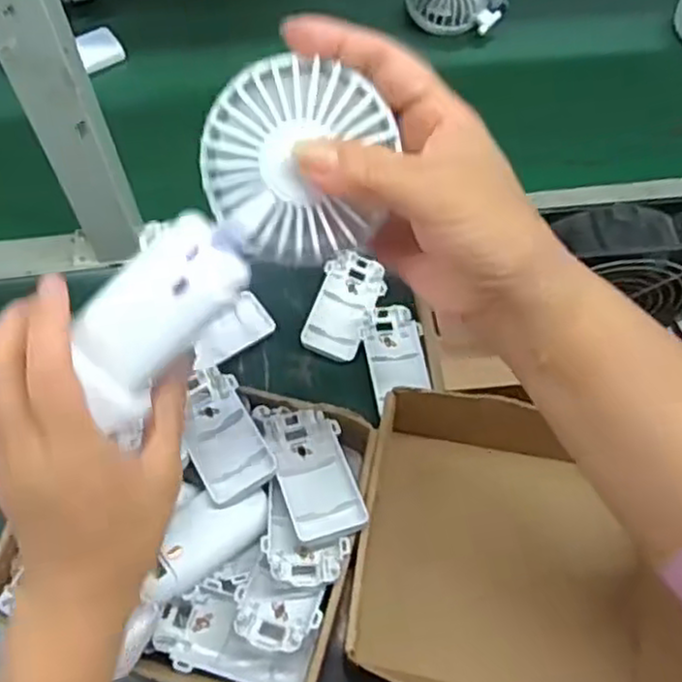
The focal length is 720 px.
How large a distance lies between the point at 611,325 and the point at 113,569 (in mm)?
248

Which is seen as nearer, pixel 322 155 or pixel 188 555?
pixel 322 155

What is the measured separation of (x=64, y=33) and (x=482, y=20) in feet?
1.55

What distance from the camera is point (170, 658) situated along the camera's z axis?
0.42 m

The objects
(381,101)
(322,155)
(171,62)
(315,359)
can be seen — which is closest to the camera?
(322,155)

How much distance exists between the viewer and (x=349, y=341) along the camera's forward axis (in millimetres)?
571

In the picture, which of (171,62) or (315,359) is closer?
(315,359)

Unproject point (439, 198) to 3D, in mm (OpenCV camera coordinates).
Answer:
(40, -58, 290)

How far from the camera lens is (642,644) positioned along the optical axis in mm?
459

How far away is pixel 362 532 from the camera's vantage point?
1.460 feet

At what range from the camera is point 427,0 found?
751mm

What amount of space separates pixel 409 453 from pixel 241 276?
0.833ft

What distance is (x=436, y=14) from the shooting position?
0.75 metres

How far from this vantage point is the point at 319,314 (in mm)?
583

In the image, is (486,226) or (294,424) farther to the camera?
(294,424)

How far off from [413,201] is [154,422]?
0.16 m

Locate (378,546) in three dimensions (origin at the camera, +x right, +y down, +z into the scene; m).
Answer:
(0.027, 0.147, 0.513)

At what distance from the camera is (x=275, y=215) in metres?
0.30

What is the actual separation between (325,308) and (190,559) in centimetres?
23.4

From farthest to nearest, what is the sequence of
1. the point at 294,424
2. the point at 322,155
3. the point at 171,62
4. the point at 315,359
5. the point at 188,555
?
1. the point at 171,62
2. the point at 315,359
3. the point at 294,424
4. the point at 188,555
5. the point at 322,155

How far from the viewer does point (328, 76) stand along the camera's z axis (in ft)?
0.96

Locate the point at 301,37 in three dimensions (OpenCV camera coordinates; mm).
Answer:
(-16, -127, 300)
